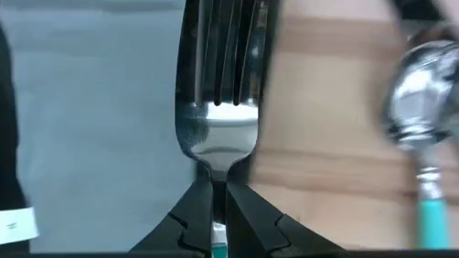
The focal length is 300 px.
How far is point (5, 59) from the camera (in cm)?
20.6
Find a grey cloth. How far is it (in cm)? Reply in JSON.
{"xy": [104, 167], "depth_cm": 21.2}
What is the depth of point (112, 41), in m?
0.184
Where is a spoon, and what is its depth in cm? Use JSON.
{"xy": [426, 105], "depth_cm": 15.4}
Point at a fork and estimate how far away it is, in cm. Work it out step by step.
Location: (225, 24)
Opposite edges: (175, 95), (259, 102)
Apparent span = sqrt((259 - 175)**2 + (102 - 95)**2) = 84 px
Real span ~ 3.0 cm
Distance from the camera = focal length * real span / apparent span = 300 * 3.0 / 84 = 10.7 cm
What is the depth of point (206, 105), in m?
0.105
